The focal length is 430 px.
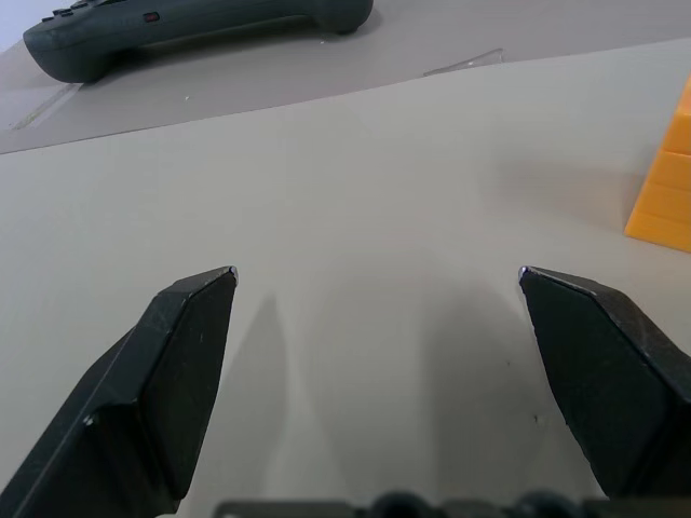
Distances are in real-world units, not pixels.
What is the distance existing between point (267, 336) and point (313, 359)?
0.016 metres

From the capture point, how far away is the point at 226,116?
0.219 meters

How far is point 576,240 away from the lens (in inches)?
4.70

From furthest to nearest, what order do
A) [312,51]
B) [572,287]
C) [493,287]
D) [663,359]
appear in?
[312,51], [493,287], [572,287], [663,359]

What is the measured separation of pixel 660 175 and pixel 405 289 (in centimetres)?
7.0

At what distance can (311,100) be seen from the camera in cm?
21.1

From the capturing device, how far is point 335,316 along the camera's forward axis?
0.383 feet

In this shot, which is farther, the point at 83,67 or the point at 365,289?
the point at 83,67

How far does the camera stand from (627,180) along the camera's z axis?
0.432ft

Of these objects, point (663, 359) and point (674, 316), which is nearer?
point (663, 359)

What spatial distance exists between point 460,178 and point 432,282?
4.7 cm

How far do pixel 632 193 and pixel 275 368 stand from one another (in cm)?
11.7

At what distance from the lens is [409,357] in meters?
0.105

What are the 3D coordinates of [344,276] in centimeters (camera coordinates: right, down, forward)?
(0.1, 0.5, 12.6)

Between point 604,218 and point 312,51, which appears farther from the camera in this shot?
point 312,51

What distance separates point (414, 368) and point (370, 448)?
21 millimetres

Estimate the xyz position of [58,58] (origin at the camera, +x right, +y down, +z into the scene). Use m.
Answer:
(-0.171, -0.122, 0.255)

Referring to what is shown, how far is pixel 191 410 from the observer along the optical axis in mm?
73

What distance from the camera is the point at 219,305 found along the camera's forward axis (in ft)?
0.309

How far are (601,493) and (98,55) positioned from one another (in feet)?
1.038

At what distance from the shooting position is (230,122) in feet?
0.697

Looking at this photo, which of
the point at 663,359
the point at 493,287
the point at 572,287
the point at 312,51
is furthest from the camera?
the point at 312,51

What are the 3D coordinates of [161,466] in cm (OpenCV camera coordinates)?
(-2.7, 3.1, 6.4)
